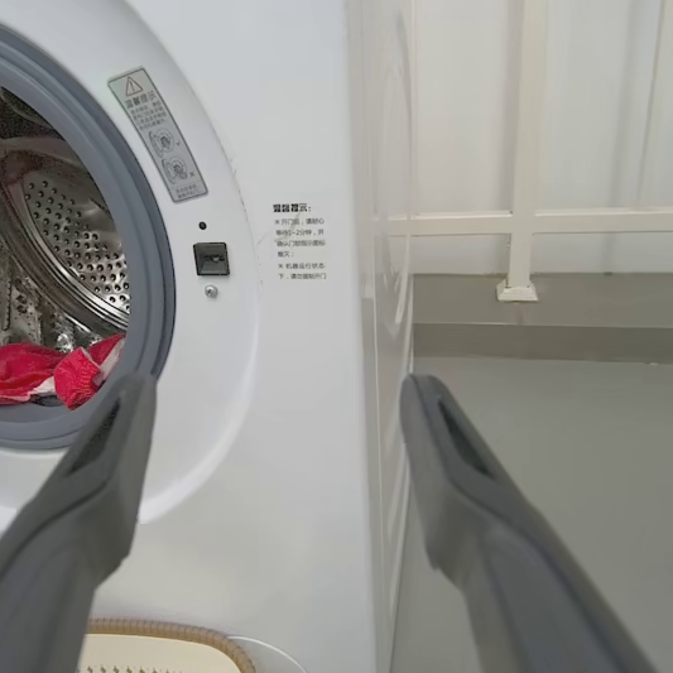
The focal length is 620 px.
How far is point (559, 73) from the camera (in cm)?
121.1
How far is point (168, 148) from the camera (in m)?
0.38
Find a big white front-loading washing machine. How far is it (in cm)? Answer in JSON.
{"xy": [3, 66], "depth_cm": 38.7}
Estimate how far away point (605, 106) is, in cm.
120.8
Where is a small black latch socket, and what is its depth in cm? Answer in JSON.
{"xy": [211, 255], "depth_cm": 40.8}
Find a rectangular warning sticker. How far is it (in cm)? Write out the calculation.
Location: (133, 87)
Edge pixels: (126, 74), (194, 197)
Apparent size = √((194 - 126)² + (197 - 74)²) = 141 px
Actual size ≈ 8.2 cm
Depth = focal length · actual size / apparent size = 620 · 8.2 / 141 = 36.1 cm
